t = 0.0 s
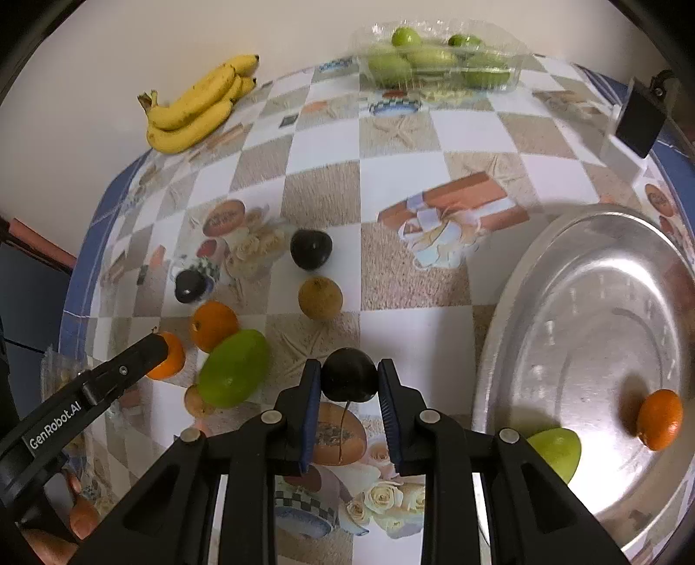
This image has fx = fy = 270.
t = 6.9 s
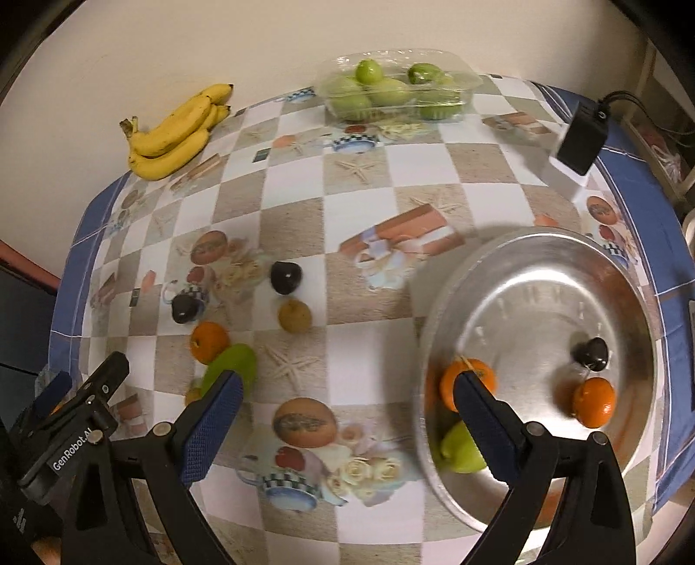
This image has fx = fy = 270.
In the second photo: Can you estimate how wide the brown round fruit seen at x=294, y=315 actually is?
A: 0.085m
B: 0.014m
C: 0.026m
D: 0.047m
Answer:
C
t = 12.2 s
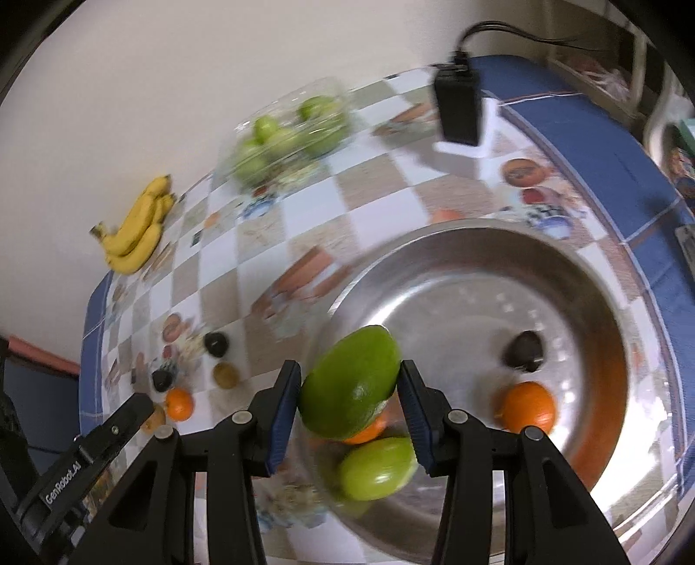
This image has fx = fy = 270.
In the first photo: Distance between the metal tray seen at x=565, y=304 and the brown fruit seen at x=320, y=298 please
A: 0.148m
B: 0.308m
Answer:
A
